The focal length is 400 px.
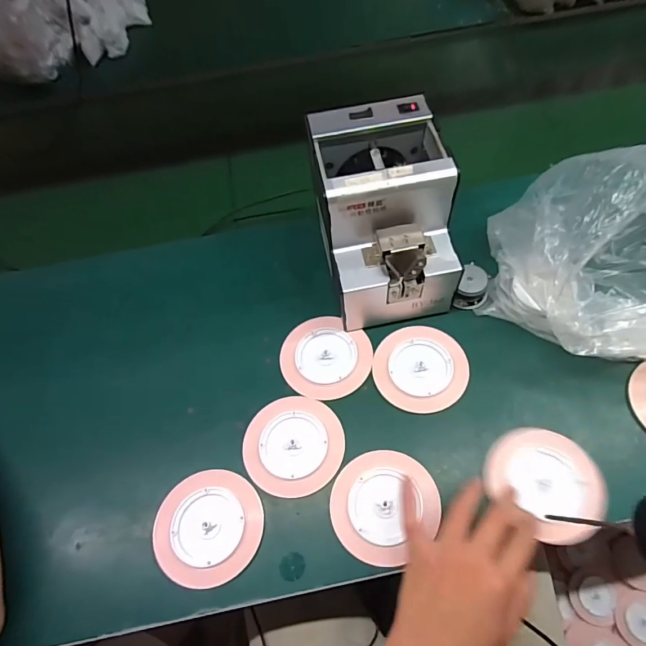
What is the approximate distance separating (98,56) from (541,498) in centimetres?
99.9

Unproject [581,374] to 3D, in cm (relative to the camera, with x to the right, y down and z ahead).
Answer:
(28.1, 5.8, 41.0)

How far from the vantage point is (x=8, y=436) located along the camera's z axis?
0.430 m

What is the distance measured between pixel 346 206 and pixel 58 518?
0.410m

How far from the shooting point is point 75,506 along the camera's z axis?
1.284 feet

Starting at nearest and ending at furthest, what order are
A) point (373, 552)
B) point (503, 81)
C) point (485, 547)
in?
point (485, 547) → point (373, 552) → point (503, 81)

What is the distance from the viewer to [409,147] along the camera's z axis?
17.38 inches

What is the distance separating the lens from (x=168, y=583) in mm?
342

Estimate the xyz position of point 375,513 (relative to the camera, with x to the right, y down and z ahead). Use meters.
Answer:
(0.051, 0.180, 0.351)

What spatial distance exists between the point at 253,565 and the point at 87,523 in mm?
171

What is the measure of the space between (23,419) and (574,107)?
1248 mm

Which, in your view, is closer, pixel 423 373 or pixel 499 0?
pixel 423 373

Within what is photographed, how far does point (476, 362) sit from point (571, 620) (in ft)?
2.205

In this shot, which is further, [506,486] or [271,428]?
[271,428]

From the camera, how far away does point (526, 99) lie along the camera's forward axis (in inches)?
38.43

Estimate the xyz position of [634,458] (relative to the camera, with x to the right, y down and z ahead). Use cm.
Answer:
(30.6, 13.3, 35.9)

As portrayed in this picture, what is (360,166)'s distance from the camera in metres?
0.450

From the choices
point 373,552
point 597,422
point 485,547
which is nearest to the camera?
point 485,547

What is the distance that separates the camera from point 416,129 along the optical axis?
42.8 cm

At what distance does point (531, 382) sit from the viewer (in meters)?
0.408

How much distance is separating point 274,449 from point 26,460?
0.835ft

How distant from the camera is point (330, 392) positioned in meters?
0.424

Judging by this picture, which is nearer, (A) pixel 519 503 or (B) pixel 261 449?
(A) pixel 519 503
